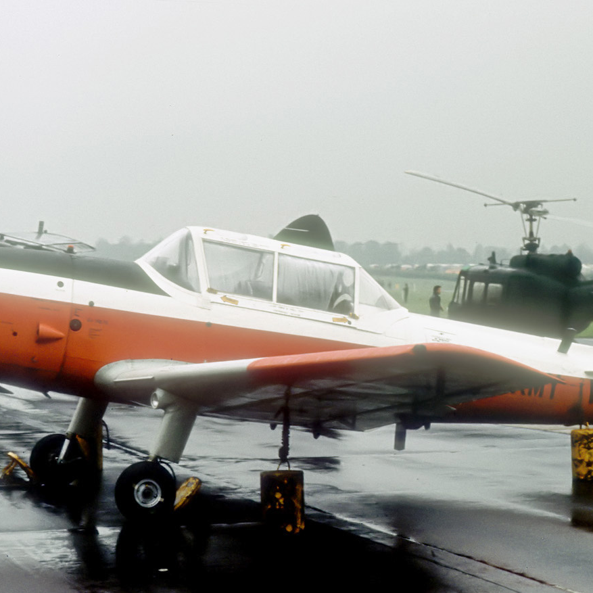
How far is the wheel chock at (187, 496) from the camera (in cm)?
821.1
